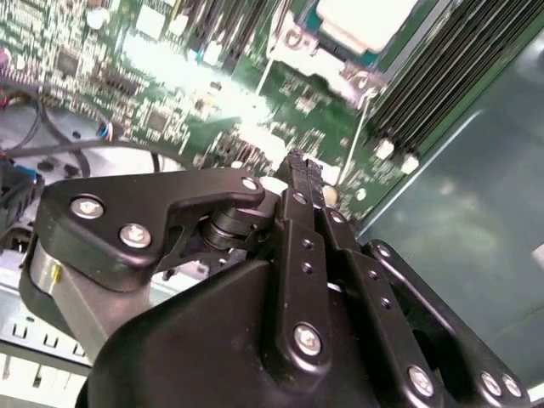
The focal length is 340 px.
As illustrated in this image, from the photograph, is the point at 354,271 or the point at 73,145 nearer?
the point at 354,271

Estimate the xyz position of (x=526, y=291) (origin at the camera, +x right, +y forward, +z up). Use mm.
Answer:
(211, 275, -74)

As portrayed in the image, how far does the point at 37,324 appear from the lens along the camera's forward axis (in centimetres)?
20.6

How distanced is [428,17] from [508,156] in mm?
84

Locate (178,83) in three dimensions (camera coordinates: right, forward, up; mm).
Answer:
(-55, 202, 71)

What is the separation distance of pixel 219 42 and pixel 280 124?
0.061 meters

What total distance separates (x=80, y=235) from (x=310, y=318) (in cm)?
4.8

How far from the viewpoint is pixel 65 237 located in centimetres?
6.5

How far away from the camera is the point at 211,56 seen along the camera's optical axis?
0.576 ft

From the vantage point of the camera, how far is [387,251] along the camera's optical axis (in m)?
0.121

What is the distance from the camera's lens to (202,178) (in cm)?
10.4

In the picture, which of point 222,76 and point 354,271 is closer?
point 354,271

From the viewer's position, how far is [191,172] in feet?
0.342

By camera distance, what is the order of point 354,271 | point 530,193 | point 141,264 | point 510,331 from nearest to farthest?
1. point 141,264
2. point 354,271
3. point 530,193
4. point 510,331

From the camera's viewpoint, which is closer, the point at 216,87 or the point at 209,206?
the point at 209,206

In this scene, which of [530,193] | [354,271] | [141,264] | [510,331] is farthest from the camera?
[510,331]

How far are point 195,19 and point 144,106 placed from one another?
0.208ft

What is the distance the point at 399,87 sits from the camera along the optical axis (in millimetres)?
199

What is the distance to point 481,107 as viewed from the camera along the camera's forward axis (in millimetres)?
198

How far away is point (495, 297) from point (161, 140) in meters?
0.292

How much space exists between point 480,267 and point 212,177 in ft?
0.795

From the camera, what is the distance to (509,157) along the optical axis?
168mm

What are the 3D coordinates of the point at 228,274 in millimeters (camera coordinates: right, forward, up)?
(-10, 80, -17)
